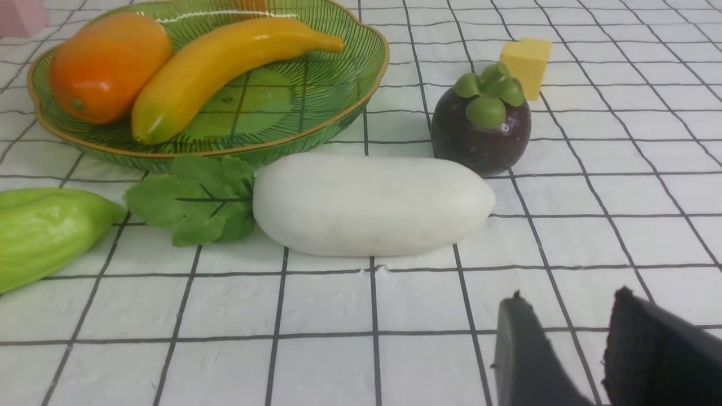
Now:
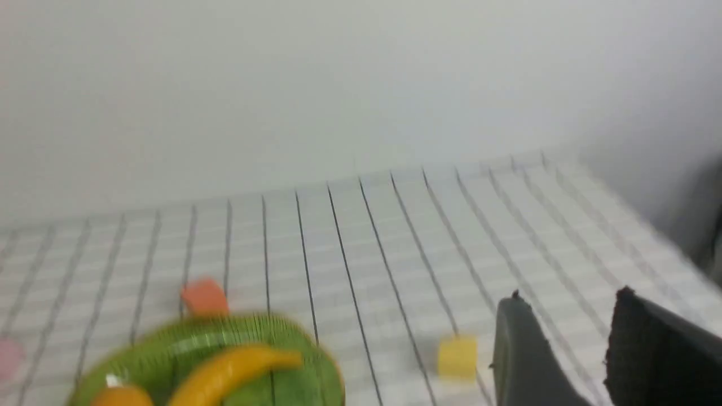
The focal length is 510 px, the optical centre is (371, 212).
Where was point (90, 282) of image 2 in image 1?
out of view
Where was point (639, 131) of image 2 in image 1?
out of view
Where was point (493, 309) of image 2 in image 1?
[567, 49]
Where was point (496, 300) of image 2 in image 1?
[571, 45]
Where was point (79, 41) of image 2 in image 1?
out of view
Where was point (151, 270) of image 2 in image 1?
out of view
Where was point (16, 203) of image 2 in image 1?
out of view
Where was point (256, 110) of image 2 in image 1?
out of view
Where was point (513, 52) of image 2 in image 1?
out of view
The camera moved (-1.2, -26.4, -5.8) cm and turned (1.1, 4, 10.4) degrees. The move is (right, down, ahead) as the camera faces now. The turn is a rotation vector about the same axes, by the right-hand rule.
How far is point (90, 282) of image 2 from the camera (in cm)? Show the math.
Same point in image 1: out of view, so can't triangulate
Depth by eye ≈ 61.3 cm
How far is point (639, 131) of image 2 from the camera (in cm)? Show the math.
Same point in image 1: out of view, so can't triangulate
Depth by eye ≈ 75.4 cm
